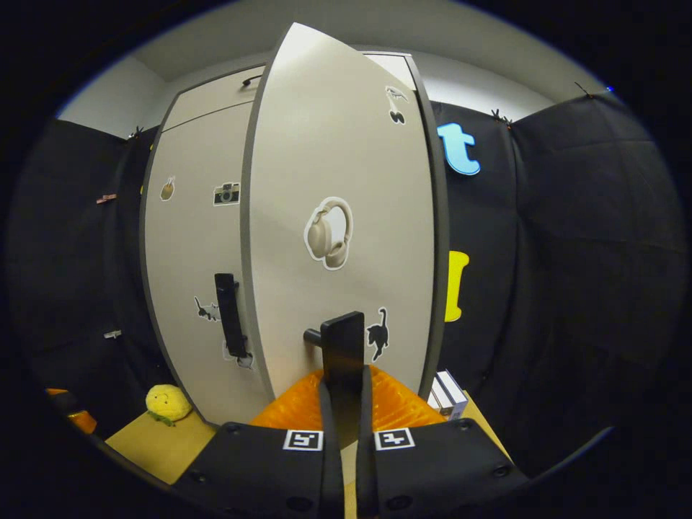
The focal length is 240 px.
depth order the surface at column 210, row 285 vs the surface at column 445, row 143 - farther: the surface at column 445, row 143
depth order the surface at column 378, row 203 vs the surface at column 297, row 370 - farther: the surface at column 378, row 203
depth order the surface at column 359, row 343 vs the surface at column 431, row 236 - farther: the surface at column 431, row 236
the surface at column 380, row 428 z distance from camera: 0.063 metres
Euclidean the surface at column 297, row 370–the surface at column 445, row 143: 0.497 metres
